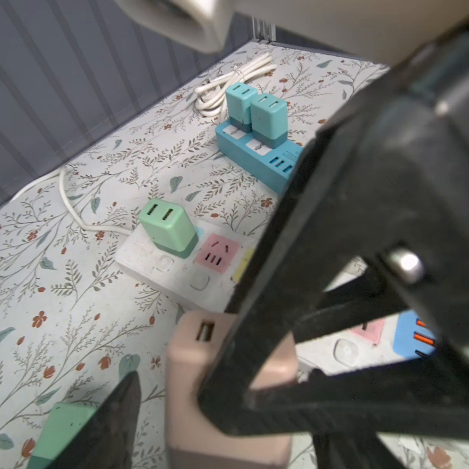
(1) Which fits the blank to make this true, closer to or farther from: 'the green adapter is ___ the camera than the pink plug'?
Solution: farther from
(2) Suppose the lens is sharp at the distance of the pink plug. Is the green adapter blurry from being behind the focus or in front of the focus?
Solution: behind the focus
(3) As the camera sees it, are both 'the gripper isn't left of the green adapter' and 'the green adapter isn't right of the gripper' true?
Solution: yes
